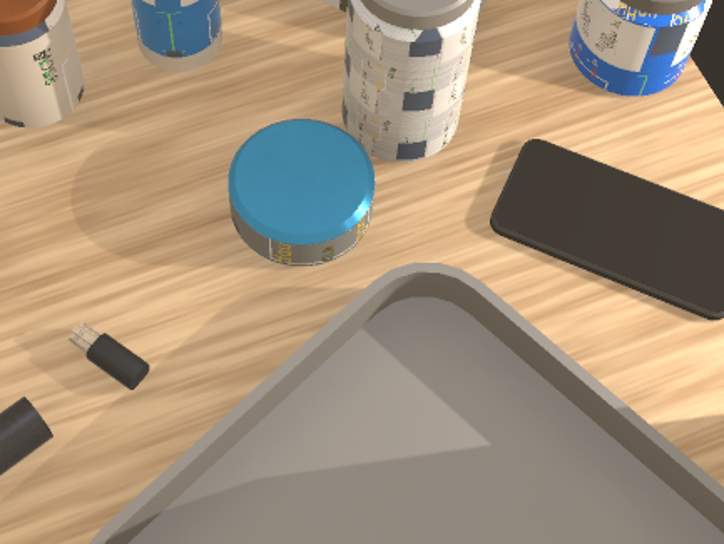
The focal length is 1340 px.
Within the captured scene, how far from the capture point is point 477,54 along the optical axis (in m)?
0.858

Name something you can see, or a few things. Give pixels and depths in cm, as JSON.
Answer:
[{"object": "jar", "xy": [19, 34], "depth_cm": 73.8}, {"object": "phone", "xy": [624, 228], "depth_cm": 79.4}]

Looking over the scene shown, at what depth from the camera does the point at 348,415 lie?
29.05 inches

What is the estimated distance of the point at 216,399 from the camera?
2.435 feet

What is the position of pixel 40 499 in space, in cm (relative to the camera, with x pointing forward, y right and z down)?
(71.2, -17.0, 12.0)

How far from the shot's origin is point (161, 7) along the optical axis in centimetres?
78.6

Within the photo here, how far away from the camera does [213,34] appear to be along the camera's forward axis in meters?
0.829

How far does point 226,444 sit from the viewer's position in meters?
0.716

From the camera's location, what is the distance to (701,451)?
0.741 metres

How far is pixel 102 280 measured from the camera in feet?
2.535
